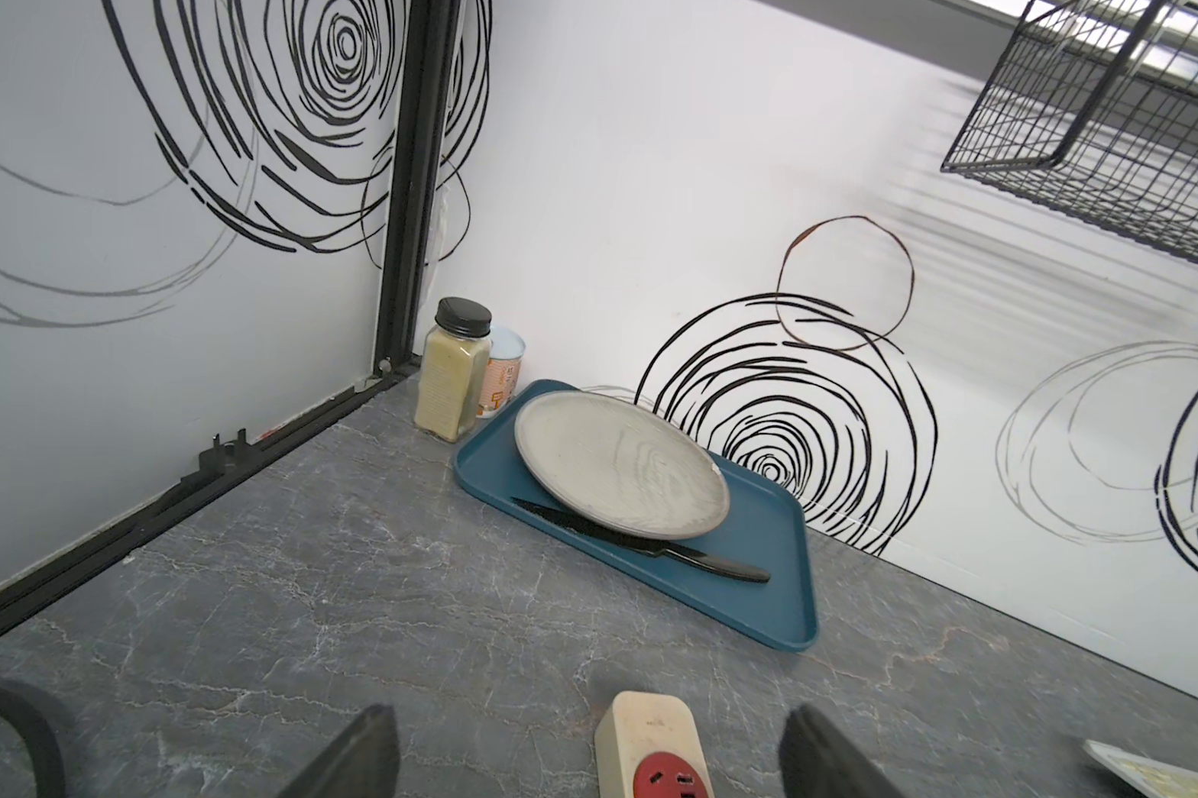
Looking at the picture, what's the actual width of the jar located at [457, 341] in m? A rough figure will do. 0.05 m
Estimate the actual length of the jar located at [457, 341]. Answer in m. A rough figure will do. 0.11 m
How distant is the plate located at [610, 459] from the jar located at [457, 341] in m? A rough figure will do. 0.17 m
